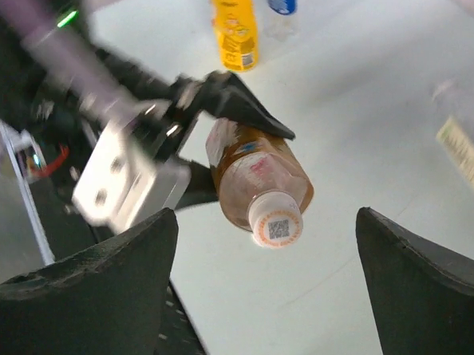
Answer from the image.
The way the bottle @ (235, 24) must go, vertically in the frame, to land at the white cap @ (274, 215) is down.
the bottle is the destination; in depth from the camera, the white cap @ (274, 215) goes farther
